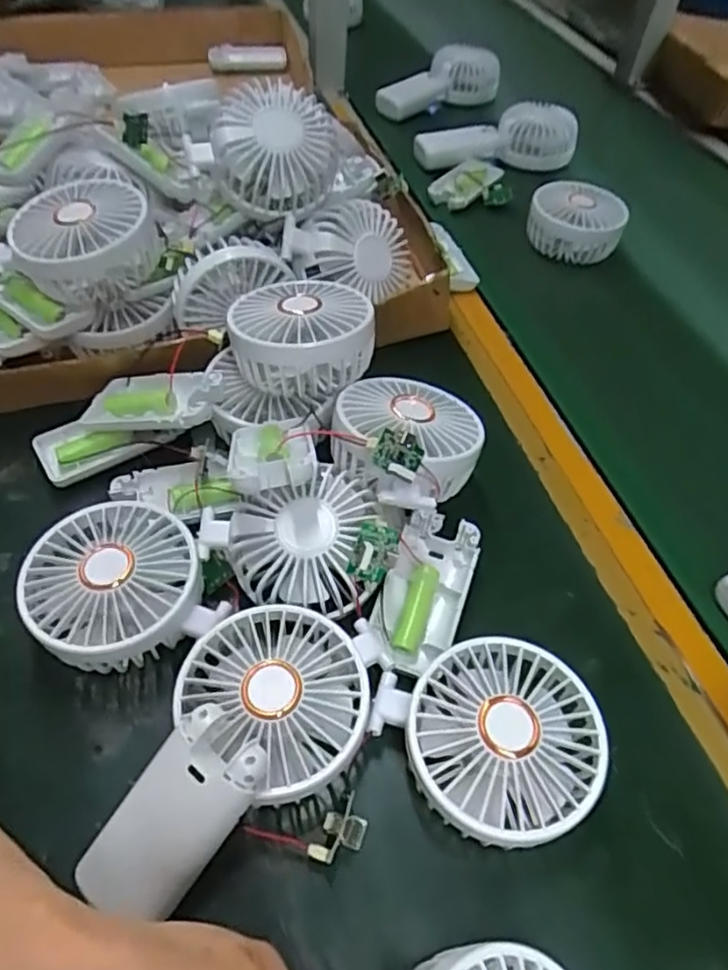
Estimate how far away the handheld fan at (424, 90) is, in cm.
78.7
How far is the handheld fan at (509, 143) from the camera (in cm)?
70.1
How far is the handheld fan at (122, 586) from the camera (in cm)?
34.1
